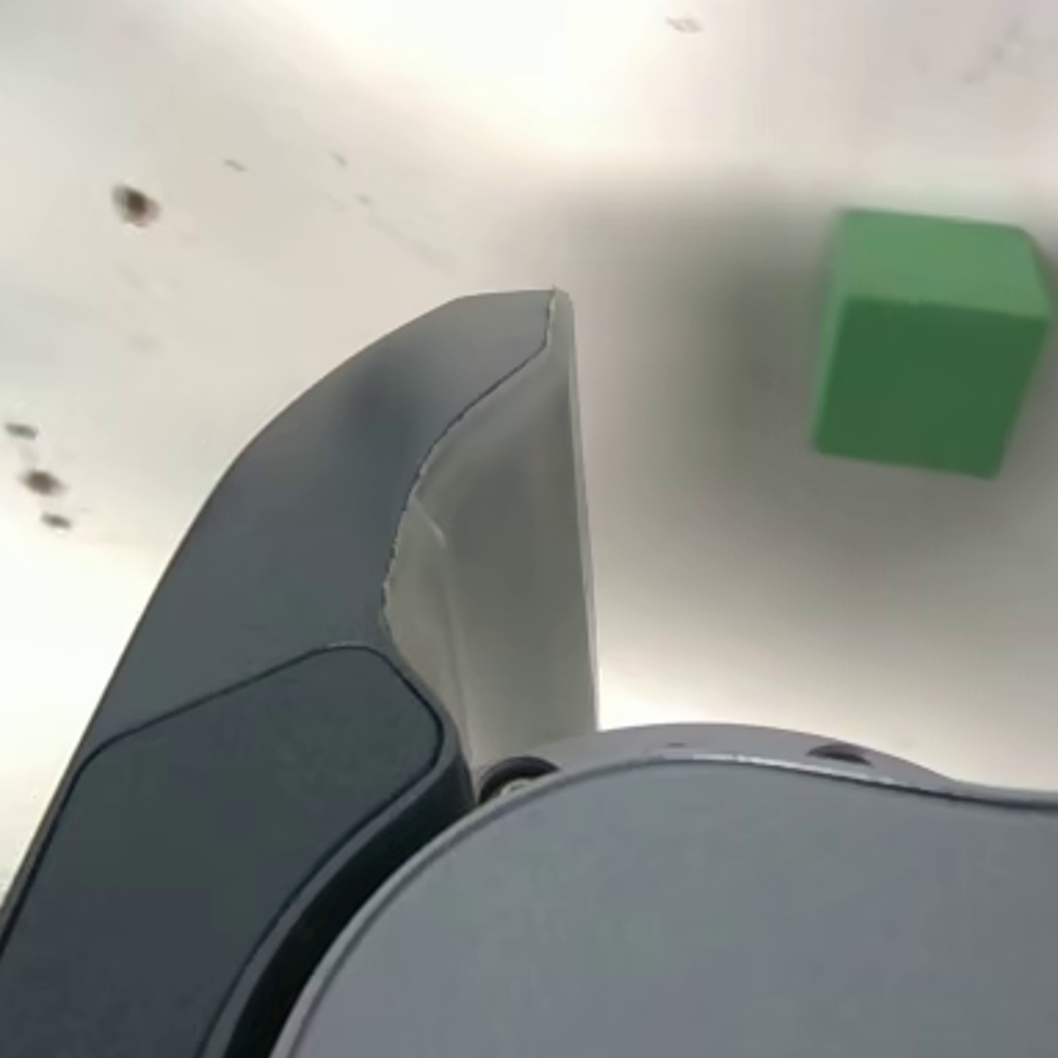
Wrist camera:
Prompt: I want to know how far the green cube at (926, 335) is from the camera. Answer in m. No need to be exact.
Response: approx. 0.21 m

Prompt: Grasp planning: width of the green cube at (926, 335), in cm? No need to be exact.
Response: approx. 4 cm

